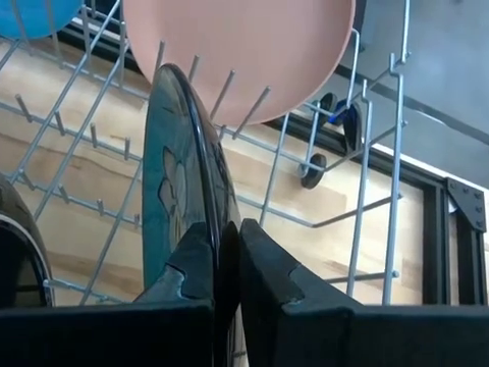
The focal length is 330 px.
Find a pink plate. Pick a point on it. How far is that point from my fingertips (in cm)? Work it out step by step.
Where the fingertips would meet: pixel (236, 237), depth ≈ 10.9 cm
Pink plate: pixel (274, 40), depth ≈ 30.6 cm
Ahead = object depth - fingertip depth = 30.6 - 10.9 = 19.7 cm
Right of the fingertips ≈ 5.5 cm
Down from the fingertips ≈ -14.9 cm
Total distance = sqrt(ahead^2 + right^2 + down^2) = sqrt(19.7^2 + 5.5^2 + (-14.9)^2) = 25.3 cm
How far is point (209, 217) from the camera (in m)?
0.093
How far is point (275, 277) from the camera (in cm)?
6.8
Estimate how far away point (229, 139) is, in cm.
39.6
